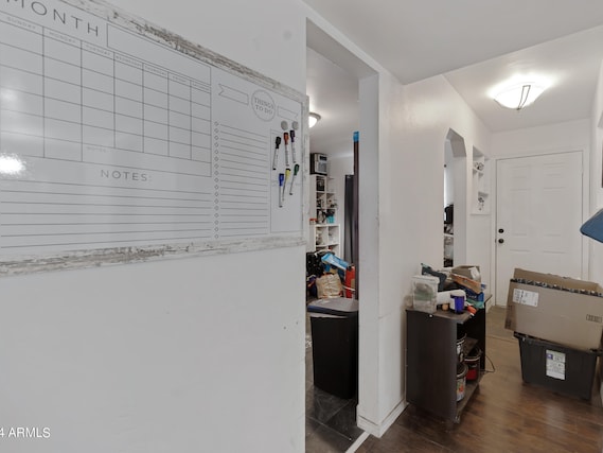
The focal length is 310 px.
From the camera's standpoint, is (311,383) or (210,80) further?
(311,383)

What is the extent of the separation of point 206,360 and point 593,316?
2491 mm

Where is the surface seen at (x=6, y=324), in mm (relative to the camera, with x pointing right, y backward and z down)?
(-568, -621, 189)

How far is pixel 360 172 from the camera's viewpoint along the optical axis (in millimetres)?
1836

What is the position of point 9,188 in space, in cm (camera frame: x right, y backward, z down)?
(-57, -63, -7)

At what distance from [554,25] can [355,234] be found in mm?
1561

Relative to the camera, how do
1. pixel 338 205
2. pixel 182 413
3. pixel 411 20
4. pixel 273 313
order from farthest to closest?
pixel 338 205 > pixel 411 20 > pixel 273 313 > pixel 182 413

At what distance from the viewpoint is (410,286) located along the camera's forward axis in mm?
2124

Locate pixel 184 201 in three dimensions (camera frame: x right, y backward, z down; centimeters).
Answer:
(-33, -88, -7)

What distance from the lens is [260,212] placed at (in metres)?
1.09

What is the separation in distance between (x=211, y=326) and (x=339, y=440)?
134 centimetres

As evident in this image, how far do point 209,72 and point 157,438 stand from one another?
1032mm

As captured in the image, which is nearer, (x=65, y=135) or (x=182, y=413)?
(x=65, y=135)

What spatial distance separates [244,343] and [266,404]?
27cm

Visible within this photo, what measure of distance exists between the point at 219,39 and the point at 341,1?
620 mm

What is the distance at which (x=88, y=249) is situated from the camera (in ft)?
2.35

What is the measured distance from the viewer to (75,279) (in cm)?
70

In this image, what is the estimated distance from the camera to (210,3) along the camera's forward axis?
95 cm

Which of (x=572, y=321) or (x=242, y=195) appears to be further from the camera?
(x=572, y=321)

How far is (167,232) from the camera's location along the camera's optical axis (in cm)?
85

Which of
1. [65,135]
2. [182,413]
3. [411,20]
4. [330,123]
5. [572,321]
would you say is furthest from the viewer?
[330,123]

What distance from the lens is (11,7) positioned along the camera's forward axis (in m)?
0.63

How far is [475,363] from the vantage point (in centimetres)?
215
